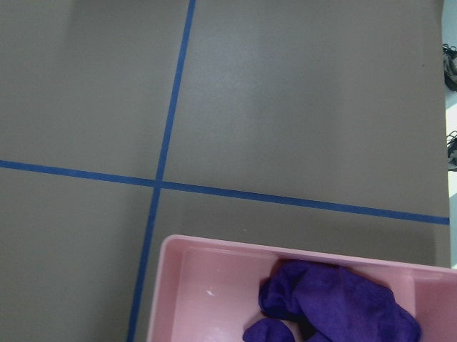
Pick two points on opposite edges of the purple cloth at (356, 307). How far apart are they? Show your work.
Physical span ≈ 18.9 cm
Edge pixels: (260, 294), (411, 316)
Apparent span = sqrt((411 - 260)^2 + (316 - 294)^2) = 153 px
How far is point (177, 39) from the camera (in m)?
0.517
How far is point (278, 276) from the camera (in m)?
0.408
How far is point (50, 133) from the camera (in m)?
0.478
